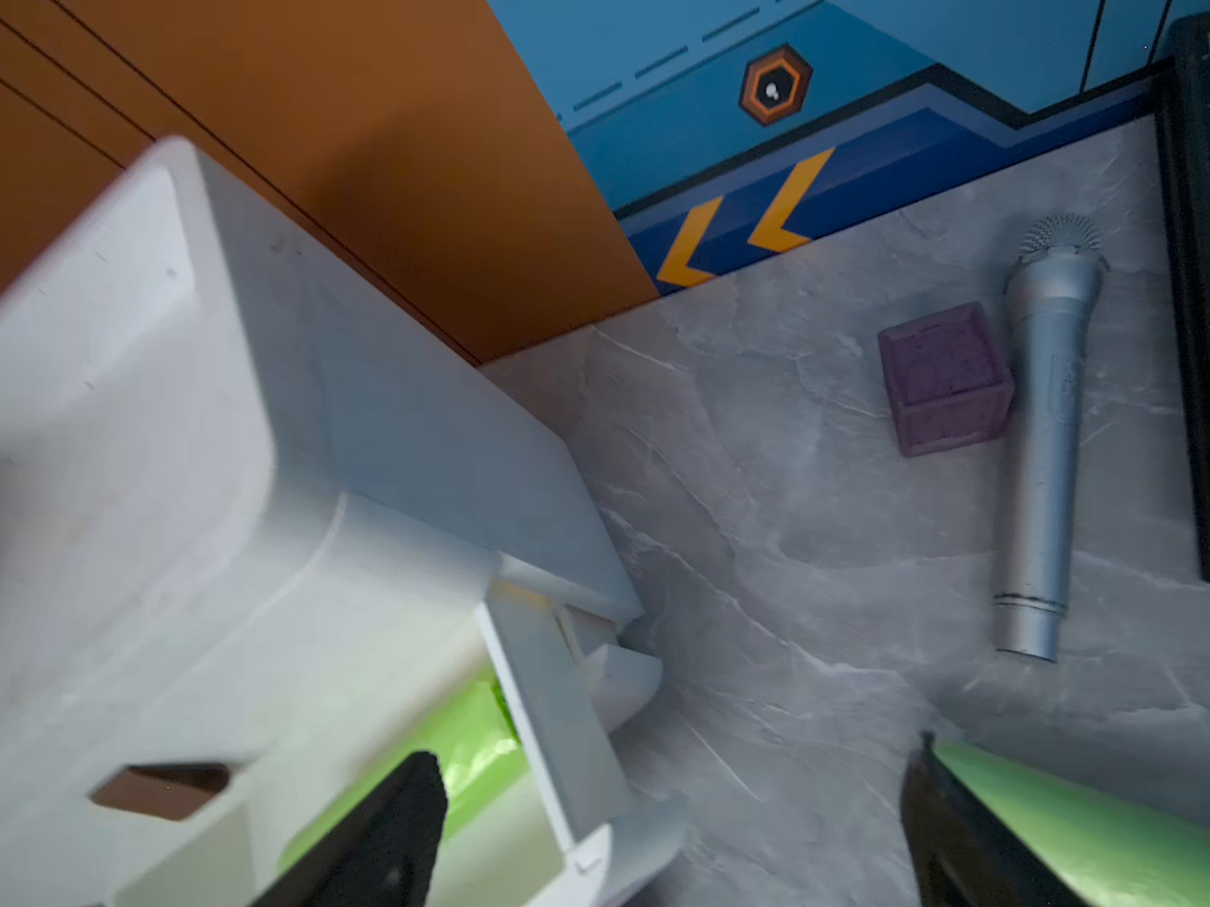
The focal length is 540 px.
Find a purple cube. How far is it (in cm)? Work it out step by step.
Location: (946, 379)
Opposite edges: (932, 314), (963, 445)
Size in pixels = sqrt((963 - 932)^2 + (445 - 314)^2) = 135 px
Actual size: about 7.3 cm
Distance from the camera = focal length * actual size / size in pixels = 540 * 7.3 / 135 = 29.2 cm
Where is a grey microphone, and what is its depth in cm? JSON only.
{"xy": [1045, 436], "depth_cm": 27.8}
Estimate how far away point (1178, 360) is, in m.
0.295
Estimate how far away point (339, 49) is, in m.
0.316
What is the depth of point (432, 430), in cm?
25.6
